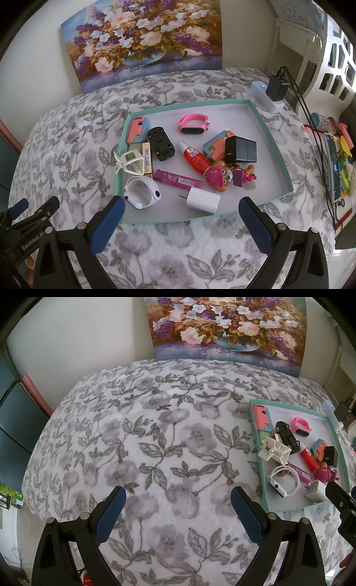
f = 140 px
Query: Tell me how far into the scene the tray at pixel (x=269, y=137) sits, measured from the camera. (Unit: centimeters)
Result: 23.7 centimetres
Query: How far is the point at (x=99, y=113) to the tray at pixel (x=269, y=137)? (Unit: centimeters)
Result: 45.0 centimetres
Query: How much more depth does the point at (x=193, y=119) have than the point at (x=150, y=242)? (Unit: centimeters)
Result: 11.2 centimetres
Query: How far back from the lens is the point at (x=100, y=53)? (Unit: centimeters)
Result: 33.9 centimetres
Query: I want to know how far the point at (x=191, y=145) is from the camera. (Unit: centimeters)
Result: 26.5 centimetres
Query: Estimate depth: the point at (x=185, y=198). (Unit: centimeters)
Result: 21.7 centimetres
